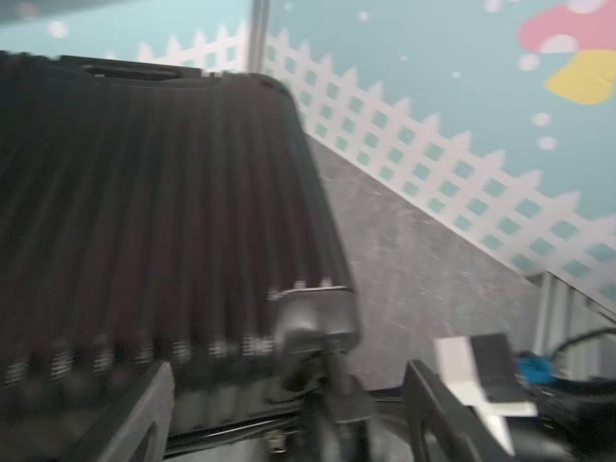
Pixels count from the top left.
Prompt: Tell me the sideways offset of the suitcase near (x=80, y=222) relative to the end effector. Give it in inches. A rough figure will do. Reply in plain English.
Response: The lateral shift required before the jaws line up with the suitcase near (x=80, y=222) is 6 inches to the left.

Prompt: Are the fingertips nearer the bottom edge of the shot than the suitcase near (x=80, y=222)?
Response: Yes.

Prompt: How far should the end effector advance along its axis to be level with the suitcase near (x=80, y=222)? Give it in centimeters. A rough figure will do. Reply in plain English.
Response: The gripper's remaining advance to be level with the suitcase near (x=80, y=222) is 14 centimeters.

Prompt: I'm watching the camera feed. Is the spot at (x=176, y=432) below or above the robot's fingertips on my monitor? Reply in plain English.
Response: In the picture, the spot at (x=176, y=432) is below the robot's fingertips.

